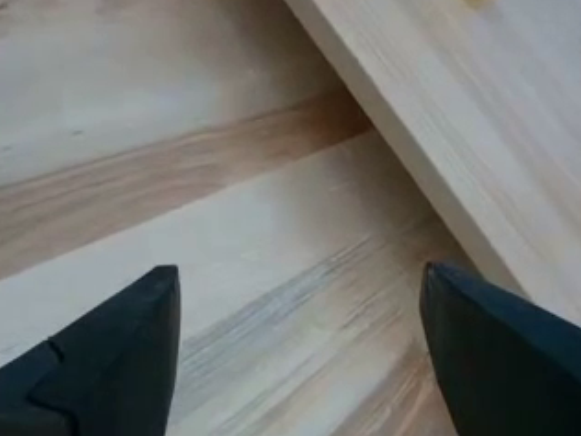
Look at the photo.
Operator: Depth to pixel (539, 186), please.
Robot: roughly 27.3 cm
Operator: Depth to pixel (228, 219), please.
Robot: roughly 23.5 cm
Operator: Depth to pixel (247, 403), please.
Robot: roughly 20.5 cm
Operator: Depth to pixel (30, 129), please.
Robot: roughly 20.7 cm
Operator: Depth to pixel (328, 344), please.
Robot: roughly 23.3 cm
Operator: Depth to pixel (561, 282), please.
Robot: roughly 24.9 cm
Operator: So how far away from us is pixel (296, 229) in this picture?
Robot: roughly 25.1 cm
